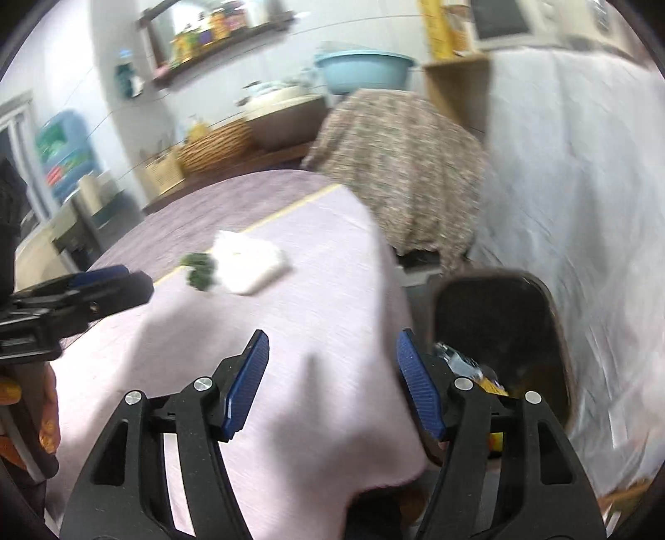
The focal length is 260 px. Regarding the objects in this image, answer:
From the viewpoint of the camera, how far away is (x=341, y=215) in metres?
0.287

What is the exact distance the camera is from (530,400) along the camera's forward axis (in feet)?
0.190

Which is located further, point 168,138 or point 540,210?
point 168,138

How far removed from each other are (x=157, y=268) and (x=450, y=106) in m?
1.278

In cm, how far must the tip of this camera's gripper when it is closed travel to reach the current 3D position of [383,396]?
5.0

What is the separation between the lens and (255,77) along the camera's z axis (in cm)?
90.7

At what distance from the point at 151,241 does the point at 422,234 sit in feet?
2.696

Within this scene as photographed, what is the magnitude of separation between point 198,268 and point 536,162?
1.852 feet

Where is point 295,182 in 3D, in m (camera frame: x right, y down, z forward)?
(-0.064, -0.144, 0.411)

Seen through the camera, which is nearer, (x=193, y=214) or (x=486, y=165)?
(x=193, y=214)

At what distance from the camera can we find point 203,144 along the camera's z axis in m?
0.730

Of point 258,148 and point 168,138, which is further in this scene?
point 168,138

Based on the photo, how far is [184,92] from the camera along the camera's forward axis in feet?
3.012

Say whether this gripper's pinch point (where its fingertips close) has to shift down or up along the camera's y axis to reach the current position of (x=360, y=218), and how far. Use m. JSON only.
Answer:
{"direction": "up", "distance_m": 0.090}

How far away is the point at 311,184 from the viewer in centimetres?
38.6

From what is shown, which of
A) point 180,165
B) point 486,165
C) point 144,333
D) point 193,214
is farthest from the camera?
point 180,165

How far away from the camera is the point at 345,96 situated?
2.407 ft

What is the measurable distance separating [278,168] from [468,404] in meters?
0.816

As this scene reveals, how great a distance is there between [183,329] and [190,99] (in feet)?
4.343

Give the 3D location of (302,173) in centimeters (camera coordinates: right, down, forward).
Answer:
(-5.6, -17.3, 44.1)

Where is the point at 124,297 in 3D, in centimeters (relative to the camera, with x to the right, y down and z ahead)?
(-11.6, 1.6, 10.6)

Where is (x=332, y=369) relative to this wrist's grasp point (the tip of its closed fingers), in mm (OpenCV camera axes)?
(-2, 25, 19)

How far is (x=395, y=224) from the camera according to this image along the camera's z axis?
0.826 meters

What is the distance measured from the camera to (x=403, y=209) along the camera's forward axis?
2.576ft

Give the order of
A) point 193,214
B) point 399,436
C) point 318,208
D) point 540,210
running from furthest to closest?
point 193,214 > point 540,210 > point 318,208 > point 399,436

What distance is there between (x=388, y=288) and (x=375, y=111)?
2.096ft

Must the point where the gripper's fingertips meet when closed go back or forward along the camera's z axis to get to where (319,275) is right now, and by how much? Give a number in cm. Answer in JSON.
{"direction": "forward", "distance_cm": 8.8}
